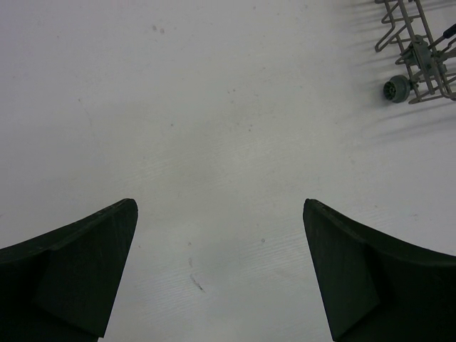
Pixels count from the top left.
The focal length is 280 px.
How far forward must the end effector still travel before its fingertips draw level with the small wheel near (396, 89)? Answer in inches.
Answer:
About 8.8 inches along the axis.
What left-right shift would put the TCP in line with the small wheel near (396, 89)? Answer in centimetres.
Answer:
Maybe 21.8 centimetres to the right.
